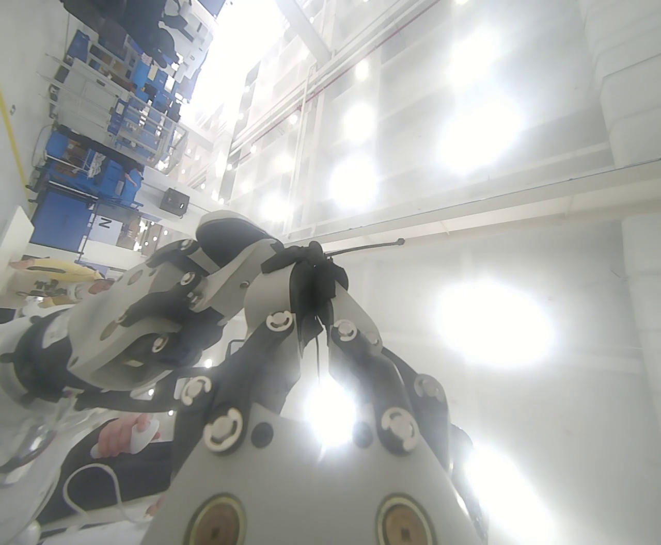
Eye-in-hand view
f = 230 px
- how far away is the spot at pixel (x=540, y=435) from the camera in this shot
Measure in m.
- About 3.77 metres.
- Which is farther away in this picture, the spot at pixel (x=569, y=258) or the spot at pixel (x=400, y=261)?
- the spot at pixel (x=400, y=261)
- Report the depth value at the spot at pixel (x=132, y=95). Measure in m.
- 4.57 metres, roughly.
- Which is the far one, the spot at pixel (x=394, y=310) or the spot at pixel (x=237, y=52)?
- It would be the spot at pixel (x=237, y=52).
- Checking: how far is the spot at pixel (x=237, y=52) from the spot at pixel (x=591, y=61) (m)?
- That's roughly 10.97 metres.
